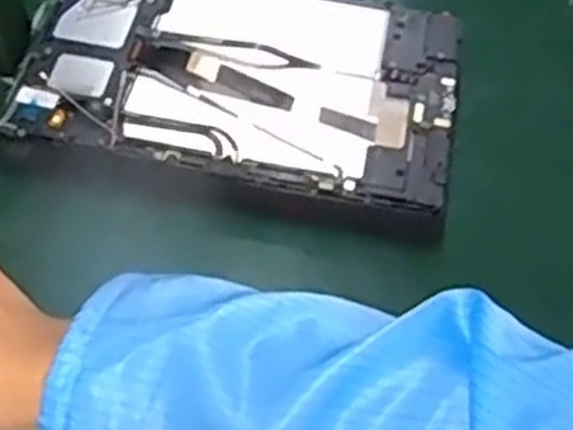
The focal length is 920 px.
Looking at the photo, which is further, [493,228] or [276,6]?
[276,6]

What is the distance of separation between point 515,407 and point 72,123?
0.900 ft

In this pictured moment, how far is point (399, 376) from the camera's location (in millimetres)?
377

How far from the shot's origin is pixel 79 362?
15.16 inches

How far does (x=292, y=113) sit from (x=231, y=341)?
6.31 inches

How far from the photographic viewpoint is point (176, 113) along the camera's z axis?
0.501 metres

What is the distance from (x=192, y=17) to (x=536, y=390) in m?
0.305

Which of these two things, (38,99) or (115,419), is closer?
(115,419)

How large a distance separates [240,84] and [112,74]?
0.071 metres

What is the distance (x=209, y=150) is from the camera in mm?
491

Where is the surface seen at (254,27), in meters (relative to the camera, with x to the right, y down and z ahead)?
(-0.019, -0.112, 0.549)

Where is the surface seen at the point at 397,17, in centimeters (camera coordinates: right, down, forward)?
(6.7, -11.9, 54.9)

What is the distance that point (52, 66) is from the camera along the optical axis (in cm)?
51.3

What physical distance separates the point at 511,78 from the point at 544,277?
0.402ft

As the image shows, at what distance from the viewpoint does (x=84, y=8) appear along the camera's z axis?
544 mm

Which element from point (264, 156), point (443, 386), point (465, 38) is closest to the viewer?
point (443, 386)

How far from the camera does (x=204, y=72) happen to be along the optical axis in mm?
521

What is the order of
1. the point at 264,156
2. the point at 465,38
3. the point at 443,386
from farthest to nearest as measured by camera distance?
the point at 465,38
the point at 264,156
the point at 443,386

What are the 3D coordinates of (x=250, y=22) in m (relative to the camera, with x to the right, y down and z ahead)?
(-0.022, -0.115, 0.550)

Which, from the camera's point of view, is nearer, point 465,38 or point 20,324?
point 20,324

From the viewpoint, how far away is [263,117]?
0.505 meters

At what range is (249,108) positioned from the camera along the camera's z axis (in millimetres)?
507

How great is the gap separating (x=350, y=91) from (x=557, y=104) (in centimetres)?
12.3
